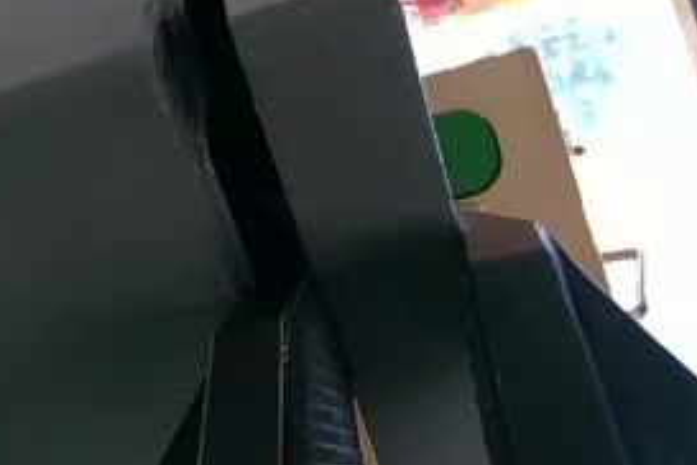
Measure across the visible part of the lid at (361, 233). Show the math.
Real size ~ 1.4 cm
Opposite edges: (307, 252), (452, 204)
Size in pixels = sqrt((452 - 307)**2 + (252 - 204)**2) = 153 px
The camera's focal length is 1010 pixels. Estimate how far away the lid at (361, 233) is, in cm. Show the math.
Depth = focal length * real size / size in pixels = 1010 * 1.4 / 153 = 9.2 cm
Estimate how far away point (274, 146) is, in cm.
9.1
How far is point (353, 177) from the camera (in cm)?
9.2
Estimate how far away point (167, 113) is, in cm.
8.5
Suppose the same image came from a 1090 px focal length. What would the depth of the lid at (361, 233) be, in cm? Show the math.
Depth = focal length * real size / size in pixels = 1090 * 1.4 / 153 = 10.0 cm
